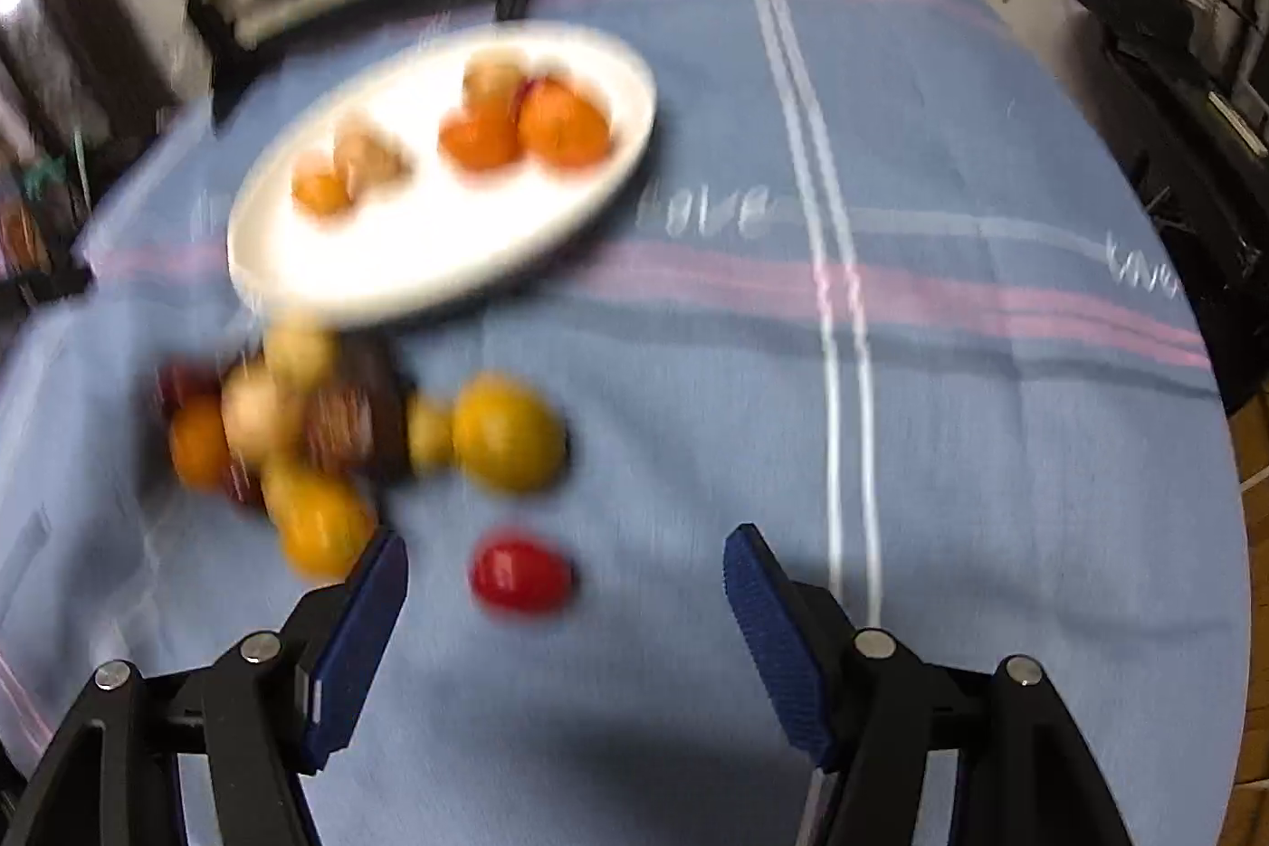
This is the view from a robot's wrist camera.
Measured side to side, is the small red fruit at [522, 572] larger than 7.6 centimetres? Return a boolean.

False

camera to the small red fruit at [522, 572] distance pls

0.163 metres

